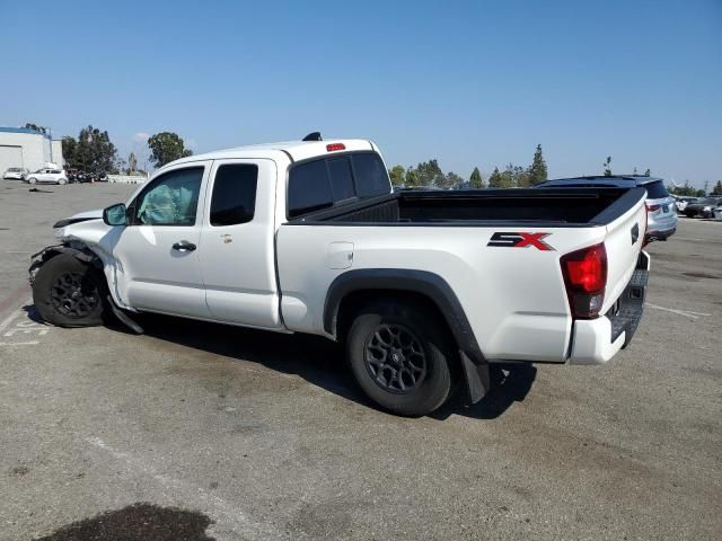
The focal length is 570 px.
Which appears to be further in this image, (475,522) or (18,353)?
(18,353)

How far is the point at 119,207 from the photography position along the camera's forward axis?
5.27 meters

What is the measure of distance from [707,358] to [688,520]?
9.44 ft

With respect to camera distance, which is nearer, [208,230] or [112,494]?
[112,494]

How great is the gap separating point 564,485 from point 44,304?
5.28m

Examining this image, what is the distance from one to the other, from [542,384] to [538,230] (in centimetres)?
183

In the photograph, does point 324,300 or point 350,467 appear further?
point 324,300

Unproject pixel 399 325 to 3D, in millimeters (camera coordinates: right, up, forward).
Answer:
(258, -363, 3793)

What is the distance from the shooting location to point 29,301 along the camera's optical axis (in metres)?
7.26

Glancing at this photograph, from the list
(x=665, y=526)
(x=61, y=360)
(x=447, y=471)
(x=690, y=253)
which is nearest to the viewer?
(x=665, y=526)

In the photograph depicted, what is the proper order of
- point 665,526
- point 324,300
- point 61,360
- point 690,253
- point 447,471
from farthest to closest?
point 690,253 > point 61,360 > point 324,300 > point 447,471 > point 665,526

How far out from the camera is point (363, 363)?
4.02 m

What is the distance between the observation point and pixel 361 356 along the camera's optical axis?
4012 mm

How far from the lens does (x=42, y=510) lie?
2928mm

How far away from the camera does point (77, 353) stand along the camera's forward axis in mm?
5270

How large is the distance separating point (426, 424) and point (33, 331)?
4372 mm

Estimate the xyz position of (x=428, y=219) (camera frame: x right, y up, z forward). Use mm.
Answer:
(686, 525, 5844)

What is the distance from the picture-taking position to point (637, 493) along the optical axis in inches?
121

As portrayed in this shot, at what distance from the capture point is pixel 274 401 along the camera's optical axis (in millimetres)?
4250

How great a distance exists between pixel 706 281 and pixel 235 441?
28.2ft

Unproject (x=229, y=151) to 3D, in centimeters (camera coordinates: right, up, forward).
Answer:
(-112, 101, 487)

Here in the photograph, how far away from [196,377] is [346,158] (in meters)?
2.35

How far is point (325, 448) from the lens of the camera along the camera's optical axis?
3.56m
